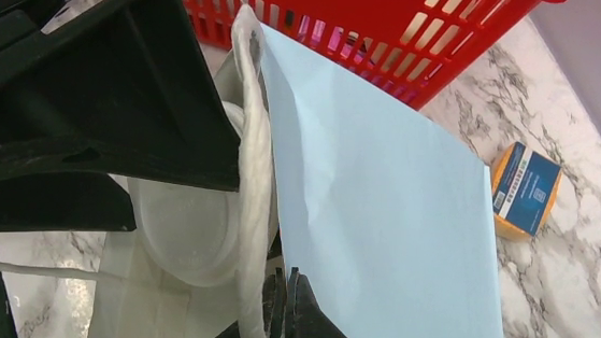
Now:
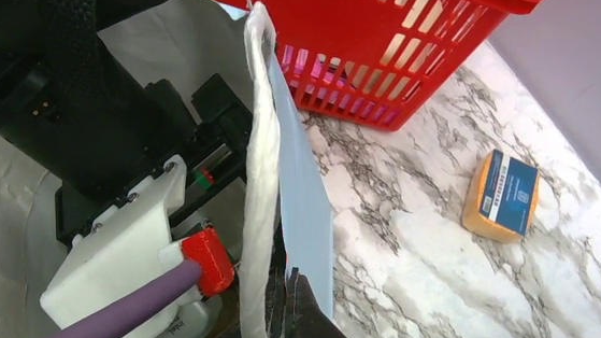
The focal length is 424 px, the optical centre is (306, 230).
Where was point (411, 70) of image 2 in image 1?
[432, 52]
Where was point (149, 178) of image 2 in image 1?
hidden
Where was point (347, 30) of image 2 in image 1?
[366, 4]
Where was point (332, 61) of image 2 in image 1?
[351, 35]
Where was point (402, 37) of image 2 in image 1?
[424, 16]
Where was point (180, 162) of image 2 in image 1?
moved
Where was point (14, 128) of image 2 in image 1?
moved
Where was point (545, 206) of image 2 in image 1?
[564, 206]
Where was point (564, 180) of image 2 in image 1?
[590, 180]
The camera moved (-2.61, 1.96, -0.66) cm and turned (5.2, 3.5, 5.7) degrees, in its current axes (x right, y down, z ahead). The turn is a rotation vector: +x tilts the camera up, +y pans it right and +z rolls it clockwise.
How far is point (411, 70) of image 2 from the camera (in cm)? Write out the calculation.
Same point in image 1: (432, 52)
Lens distortion: small
With the camera's turn undone = (432, 52) rotated by (-5.2, -3.5, -5.7) degrees = (385, 88)
Disparity in x = 385 − 411 = -26 px
Pixels from centre = 385 − 306 = 79 px
Depth = (focal length × move right − pixels from centre × move ahead) / disparity = (424 × (-2.61) − 79 × (-0.66)) / (-26) = (-1106.64 − (-52.14)) / (-26) = -1054.5 / (-26) = 40.6 cm
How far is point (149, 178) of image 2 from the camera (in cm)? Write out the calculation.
Same point in image 1: hidden, so can't triangulate
Depth ≈ 17.9 cm
